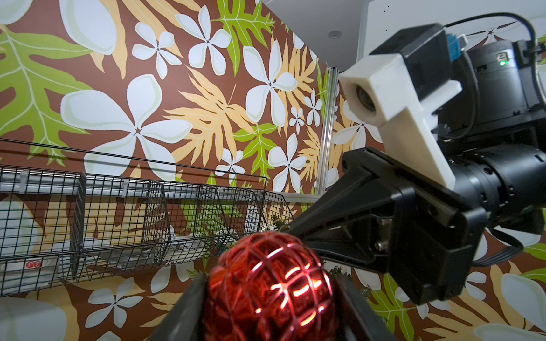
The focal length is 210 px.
Between the surface at (225, 211) and the surface at (377, 332), the distance is 577 millimetres.
Taking depth into account, the surface at (101, 220) and the surface at (183, 92) are 298 millimetres apart.
The depth at the surface at (210, 192) is 536 millimetres.
Looking through the camera, the surface at (101, 220) is about 408 millimetres away.
Measured from the camera, the surface at (525, 212) is 151 millimetres away.
From where the picture was taken, the surface at (183, 92) is about 494 millimetres away.
The camera is separated from the surface at (377, 332) by 62 millimetres.
